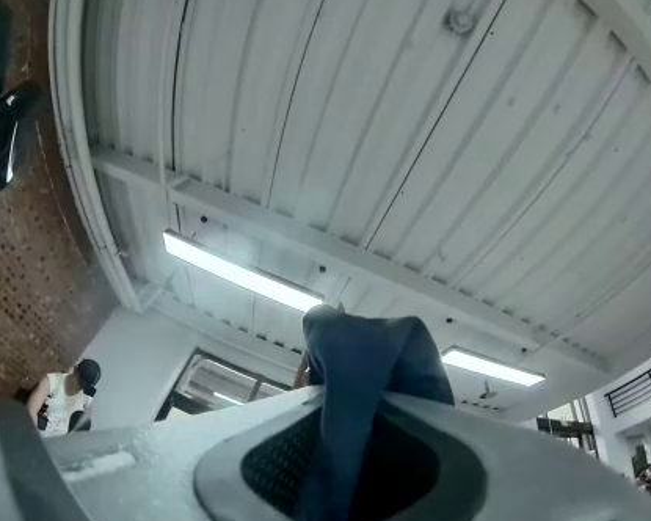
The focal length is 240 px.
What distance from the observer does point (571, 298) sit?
4.159ft

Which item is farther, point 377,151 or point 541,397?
point 541,397

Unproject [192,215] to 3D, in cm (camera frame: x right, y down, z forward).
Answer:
(-105.5, -35.6, 177.4)

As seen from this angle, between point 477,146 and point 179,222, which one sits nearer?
point 477,146

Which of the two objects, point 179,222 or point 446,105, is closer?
point 446,105

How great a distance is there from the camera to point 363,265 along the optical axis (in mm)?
1436

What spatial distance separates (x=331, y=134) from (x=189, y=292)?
2335mm

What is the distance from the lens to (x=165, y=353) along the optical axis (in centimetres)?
246.8

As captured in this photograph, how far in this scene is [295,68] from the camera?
3.246 ft

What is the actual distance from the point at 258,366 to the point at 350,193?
2.398 meters

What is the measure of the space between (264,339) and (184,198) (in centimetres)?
188.8

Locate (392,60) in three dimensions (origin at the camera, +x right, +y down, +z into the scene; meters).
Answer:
(0.277, -0.914, 0.874)

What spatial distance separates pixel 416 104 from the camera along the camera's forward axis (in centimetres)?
96.1

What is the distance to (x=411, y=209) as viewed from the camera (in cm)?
129.3

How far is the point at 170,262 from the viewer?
2279 millimetres

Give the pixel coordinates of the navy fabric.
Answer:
(364,367)

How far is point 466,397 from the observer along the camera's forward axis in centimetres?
260.4

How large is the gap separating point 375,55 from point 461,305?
1549 mm
